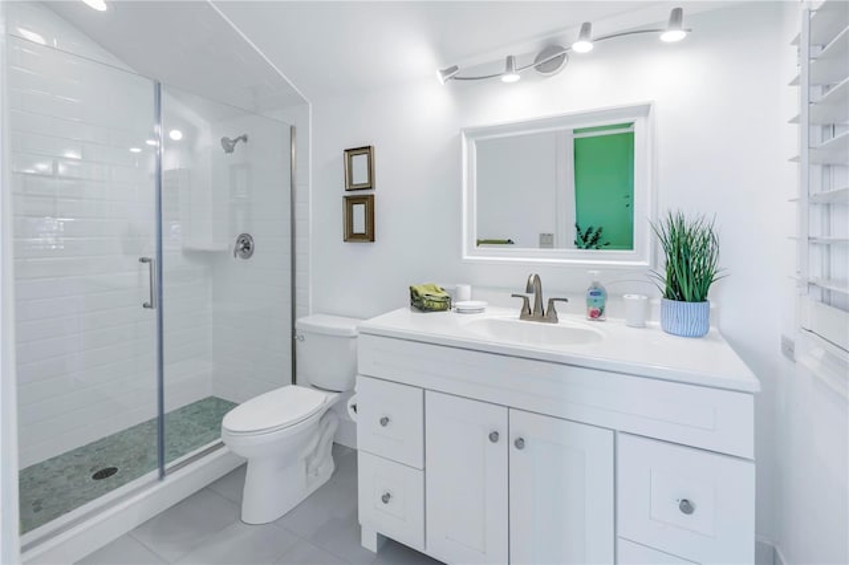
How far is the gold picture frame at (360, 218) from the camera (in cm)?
218.4
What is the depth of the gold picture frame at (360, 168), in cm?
217.2
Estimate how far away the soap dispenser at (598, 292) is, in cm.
156.6
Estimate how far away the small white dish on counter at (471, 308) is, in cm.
172.0
